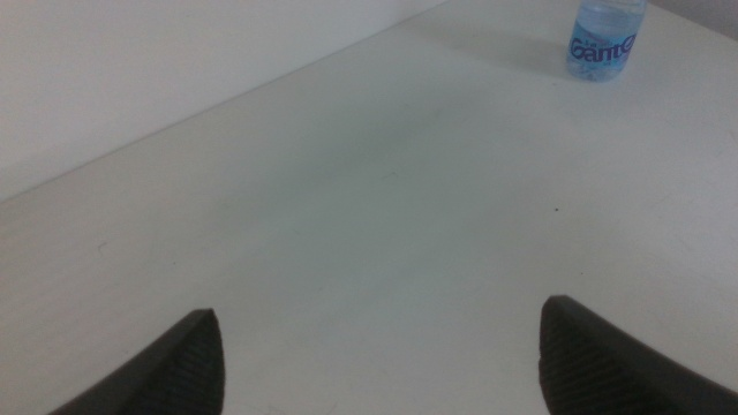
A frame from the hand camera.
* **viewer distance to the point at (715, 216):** 17.6 in
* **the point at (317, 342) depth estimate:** 15.6 in
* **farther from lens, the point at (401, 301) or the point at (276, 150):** The point at (276, 150)
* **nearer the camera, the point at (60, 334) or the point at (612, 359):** The point at (612, 359)
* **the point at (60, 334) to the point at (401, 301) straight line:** 10.8 in
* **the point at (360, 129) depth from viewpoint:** 22.3 in
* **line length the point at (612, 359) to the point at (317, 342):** 12.9 in
